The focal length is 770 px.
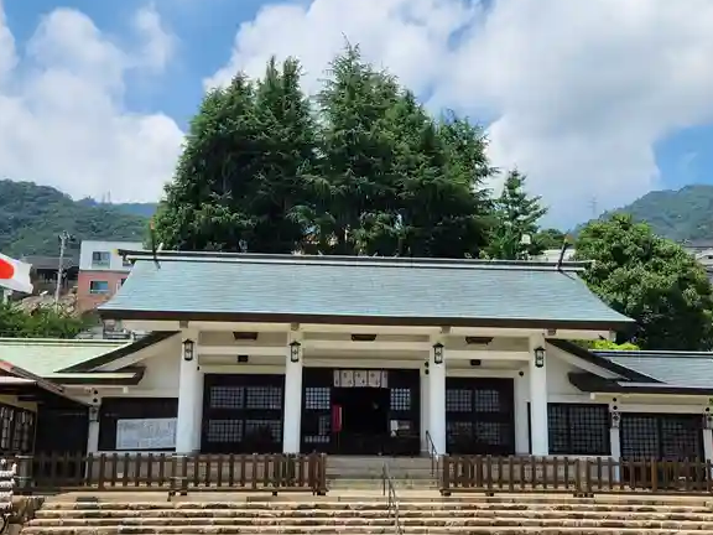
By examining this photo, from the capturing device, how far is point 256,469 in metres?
16.4

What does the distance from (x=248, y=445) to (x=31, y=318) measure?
33607 mm

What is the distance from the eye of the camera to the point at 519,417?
21.2 metres

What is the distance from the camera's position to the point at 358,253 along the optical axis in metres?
34.4

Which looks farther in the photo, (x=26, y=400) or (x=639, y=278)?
(x=639, y=278)

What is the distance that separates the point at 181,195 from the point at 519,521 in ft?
80.8

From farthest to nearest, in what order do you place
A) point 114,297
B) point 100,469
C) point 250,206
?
point 250,206 → point 114,297 → point 100,469

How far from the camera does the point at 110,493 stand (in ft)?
52.4

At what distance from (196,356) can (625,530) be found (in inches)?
420

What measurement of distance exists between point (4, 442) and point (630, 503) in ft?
50.6

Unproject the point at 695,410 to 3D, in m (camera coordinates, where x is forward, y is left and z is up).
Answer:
(20.99, -9.32, -3.93)

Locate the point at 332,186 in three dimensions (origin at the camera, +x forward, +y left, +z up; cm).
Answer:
(3445, 107, 362)

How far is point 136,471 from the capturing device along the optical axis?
1625 cm

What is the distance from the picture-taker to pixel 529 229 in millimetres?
46458

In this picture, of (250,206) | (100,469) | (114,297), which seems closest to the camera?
(100,469)

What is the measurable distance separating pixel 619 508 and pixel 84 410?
13.6 metres

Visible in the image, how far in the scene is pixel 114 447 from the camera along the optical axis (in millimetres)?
20353

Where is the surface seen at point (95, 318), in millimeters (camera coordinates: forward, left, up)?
(57170, 19042, -3745)

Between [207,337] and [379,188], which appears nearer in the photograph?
[207,337]

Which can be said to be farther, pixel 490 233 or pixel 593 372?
pixel 490 233

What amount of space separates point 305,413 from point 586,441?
7.70 metres

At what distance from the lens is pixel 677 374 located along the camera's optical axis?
70.2 feet

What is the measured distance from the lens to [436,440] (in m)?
19.1
